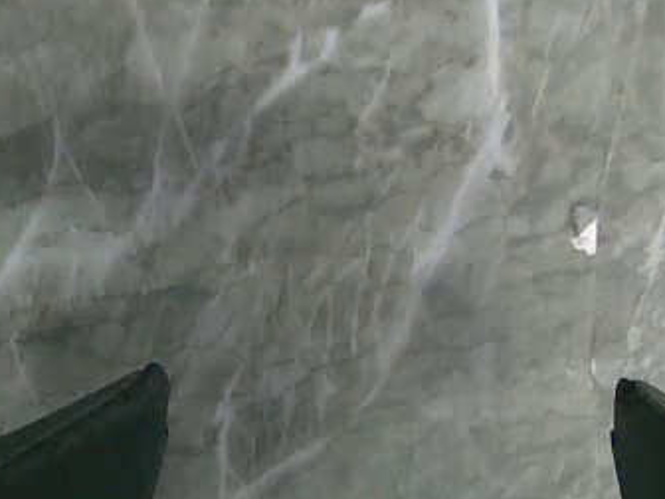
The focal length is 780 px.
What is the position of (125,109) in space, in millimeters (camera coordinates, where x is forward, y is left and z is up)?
(170, 43, 29)

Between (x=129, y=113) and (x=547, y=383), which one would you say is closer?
(x=129, y=113)

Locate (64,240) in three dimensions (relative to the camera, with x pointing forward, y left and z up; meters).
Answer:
(0.168, 0.055, 0.002)

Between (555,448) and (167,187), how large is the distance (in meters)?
0.131

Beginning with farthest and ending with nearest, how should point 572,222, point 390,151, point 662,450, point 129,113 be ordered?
point 572,222 → point 390,151 → point 129,113 → point 662,450

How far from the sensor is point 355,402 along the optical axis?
194 millimetres

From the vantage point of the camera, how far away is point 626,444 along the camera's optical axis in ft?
0.440

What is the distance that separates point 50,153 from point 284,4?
0.060 meters

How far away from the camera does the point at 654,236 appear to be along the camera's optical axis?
226 millimetres

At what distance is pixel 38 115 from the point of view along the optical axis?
0.540 ft

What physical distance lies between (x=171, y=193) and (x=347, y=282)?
0.153 ft

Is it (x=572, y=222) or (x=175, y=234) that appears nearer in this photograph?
(x=175, y=234)

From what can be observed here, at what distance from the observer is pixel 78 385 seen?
171 mm

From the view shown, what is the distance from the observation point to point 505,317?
209mm

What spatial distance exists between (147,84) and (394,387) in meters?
0.093

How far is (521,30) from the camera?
8.00 inches

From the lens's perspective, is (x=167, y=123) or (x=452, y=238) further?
(x=452, y=238)

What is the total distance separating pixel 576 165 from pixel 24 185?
0.139 meters

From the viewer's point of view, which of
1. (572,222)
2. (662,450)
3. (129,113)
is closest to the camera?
(662,450)

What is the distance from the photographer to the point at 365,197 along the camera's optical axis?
0.627ft

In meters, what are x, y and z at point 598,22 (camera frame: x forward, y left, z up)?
(0.212, -0.074, 0.063)

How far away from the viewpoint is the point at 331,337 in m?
0.191

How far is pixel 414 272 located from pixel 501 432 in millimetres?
54
